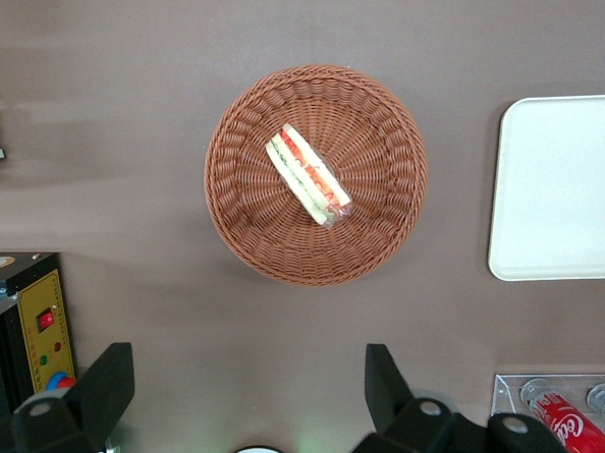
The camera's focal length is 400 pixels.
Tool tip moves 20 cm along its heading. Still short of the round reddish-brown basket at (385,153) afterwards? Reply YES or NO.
YES

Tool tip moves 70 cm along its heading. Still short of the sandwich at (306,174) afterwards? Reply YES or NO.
NO

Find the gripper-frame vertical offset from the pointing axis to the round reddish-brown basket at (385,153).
You'd move 8.4 cm up.

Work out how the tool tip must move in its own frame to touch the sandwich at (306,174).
Shift 4.4 cm right, 5.7 cm up and 33.4 cm forward.

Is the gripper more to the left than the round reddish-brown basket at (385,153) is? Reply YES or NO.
YES

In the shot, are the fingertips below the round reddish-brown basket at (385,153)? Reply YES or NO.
YES.

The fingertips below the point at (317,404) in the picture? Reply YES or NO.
NO.

